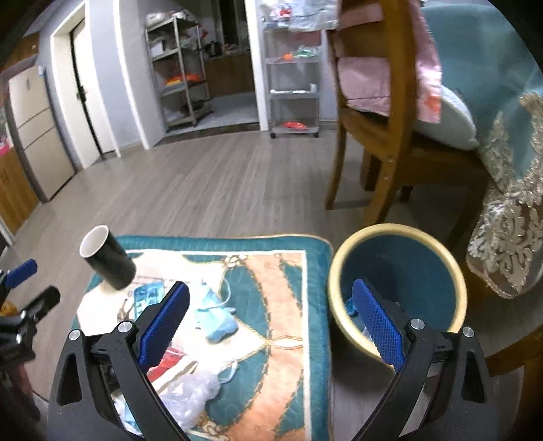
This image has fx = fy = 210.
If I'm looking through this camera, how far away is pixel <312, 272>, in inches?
Maybe 13.3 in.
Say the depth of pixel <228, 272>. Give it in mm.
It's roughly 360 mm from the lens.
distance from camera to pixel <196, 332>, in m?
Around 0.282 m.
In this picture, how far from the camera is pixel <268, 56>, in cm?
I'd say 109.8 cm.
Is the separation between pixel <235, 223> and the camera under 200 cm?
yep
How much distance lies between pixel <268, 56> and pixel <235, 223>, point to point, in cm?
118.9 cm or so.
